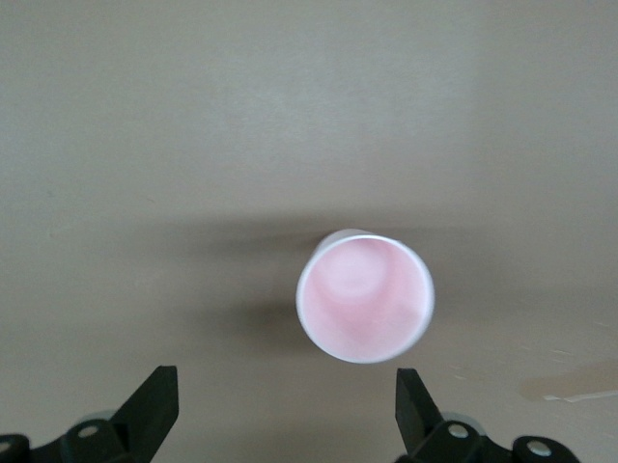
> Along the line the hand is pointing, how far ahead of the fingertips does the pink cup lie? Use centimetres.
12.6 centimeters
> Must the jaws be moved left so they line up with the pink cup? Return a boolean.
false
> Which vertical adjustment, up or down in the camera picture, aims the jaws straight at the pink cup?
up
